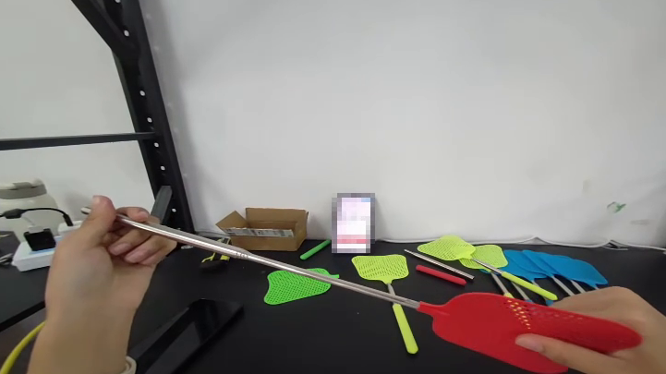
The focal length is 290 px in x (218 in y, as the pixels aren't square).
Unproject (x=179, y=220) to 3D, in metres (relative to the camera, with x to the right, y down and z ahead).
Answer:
(-0.322, 0.100, 0.724)

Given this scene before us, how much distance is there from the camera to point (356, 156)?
0.620 meters

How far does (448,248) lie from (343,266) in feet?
0.732

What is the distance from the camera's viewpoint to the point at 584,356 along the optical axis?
0.135 metres

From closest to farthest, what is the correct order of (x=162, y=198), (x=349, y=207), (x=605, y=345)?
(x=605, y=345)
(x=349, y=207)
(x=162, y=198)

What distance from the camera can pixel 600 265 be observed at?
2.089ft

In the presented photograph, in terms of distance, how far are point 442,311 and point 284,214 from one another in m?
0.551

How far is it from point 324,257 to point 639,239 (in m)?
0.745

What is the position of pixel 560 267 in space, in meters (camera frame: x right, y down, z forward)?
(0.430, 0.205, 0.476)

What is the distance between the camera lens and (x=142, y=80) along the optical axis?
0.600 metres

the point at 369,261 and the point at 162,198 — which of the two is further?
the point at 162,198

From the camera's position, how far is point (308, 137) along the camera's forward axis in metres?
0.622

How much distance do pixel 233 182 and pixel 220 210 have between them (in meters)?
0.098

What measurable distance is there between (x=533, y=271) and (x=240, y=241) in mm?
579

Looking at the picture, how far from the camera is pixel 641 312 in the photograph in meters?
0.125

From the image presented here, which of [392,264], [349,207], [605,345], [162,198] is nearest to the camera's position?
[605,345]

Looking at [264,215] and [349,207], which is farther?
[264,215]

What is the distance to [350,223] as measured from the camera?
0.622 m

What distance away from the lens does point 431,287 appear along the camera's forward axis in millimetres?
455

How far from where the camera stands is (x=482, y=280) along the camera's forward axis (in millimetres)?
466

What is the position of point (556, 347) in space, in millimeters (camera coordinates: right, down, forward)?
(129, 125, 143)

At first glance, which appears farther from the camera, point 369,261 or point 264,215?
point 264,215

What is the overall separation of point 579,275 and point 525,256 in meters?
0.100
